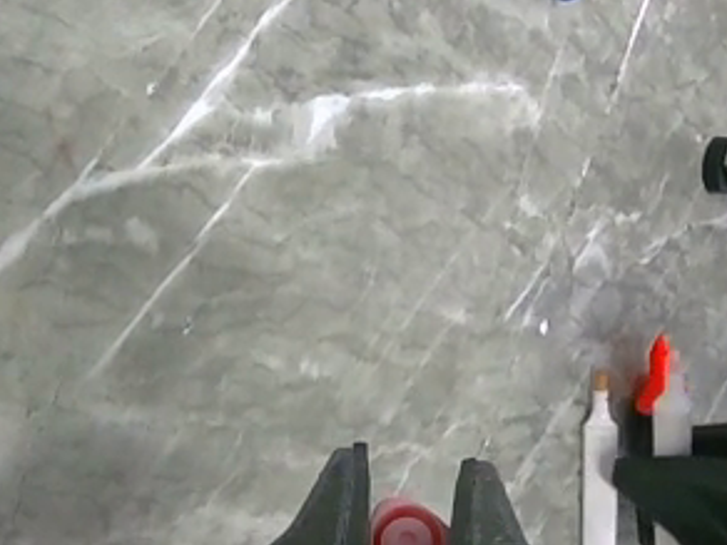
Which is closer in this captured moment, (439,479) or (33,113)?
(33,113)

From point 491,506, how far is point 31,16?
126 millimetres

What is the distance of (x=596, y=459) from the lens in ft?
1.146

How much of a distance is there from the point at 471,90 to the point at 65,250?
5.09 inches

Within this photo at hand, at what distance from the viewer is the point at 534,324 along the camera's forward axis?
319mm

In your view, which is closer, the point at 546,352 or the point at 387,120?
the point at 387,120

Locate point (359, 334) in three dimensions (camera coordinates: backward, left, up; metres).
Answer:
(-0.259, 0.001, -0.017)

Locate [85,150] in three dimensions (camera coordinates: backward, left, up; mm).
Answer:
(-197, 53, 23)

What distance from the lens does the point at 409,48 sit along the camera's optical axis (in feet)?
0.849

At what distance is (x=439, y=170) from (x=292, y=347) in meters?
0.068

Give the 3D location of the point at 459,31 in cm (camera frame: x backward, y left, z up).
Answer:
(-27.2, -2.7, 6.6)

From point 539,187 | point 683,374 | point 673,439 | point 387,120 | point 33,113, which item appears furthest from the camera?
point 683,374

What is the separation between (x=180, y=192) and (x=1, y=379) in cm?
5.3

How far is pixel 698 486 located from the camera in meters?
0.309

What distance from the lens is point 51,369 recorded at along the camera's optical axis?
19.8 centimetres

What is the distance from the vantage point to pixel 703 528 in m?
0.315

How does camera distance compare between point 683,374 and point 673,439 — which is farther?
point 683,374

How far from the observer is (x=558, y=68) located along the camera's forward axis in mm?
308

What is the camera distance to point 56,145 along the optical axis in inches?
7.58

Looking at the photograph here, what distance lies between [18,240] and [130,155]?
0.029 meters

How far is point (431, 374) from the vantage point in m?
0.283

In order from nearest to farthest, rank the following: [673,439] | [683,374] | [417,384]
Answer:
[417,384], [673,439], [683,374]

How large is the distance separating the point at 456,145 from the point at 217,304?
9.0 centimetres
